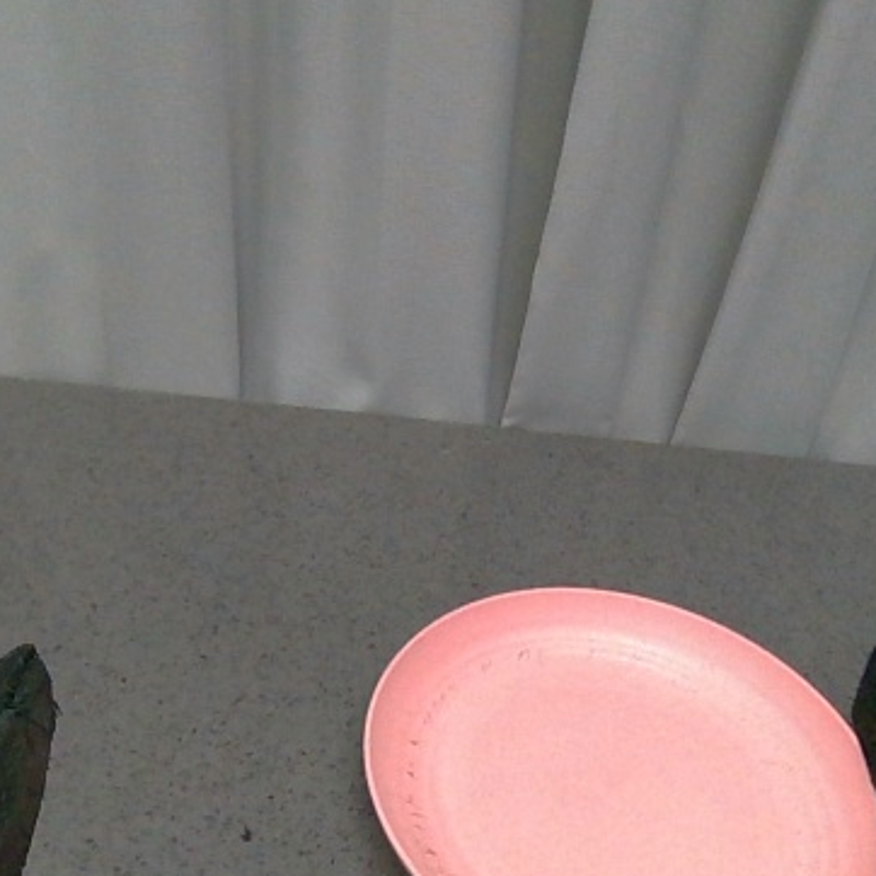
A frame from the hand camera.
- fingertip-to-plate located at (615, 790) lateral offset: Right by 10.9 cm
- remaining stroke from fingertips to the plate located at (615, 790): 23.5 cm
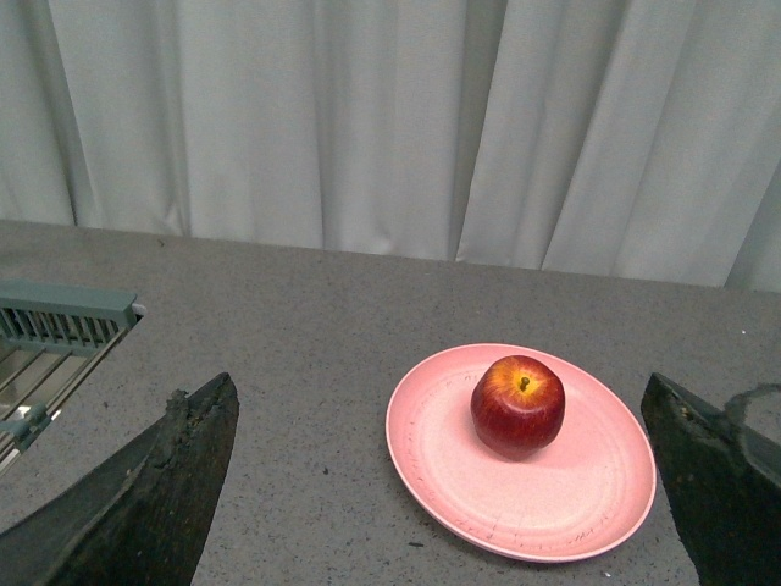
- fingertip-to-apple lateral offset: Right by 9.6 cm
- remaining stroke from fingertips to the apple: 22.8 cm
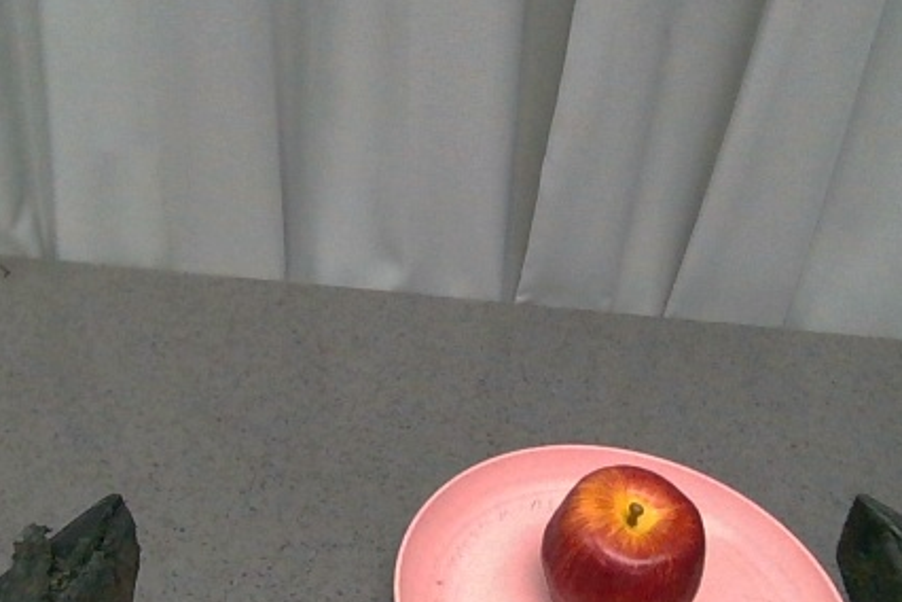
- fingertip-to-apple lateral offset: Right by 9.3 cm
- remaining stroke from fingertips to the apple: 21.9 cm
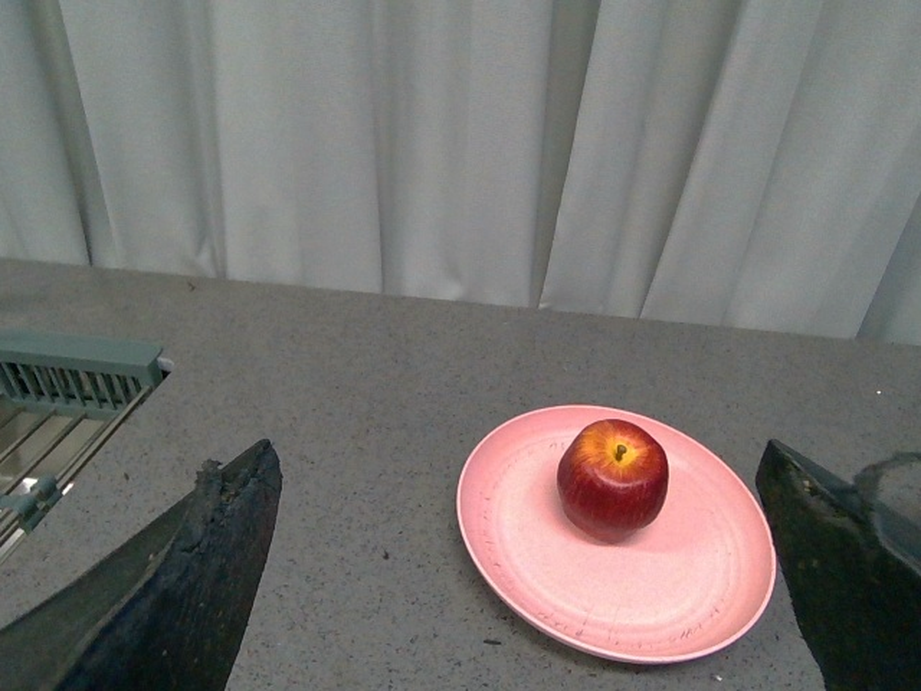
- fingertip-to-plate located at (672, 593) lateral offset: Right by 13.7 cm
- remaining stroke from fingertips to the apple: 21.9 cm
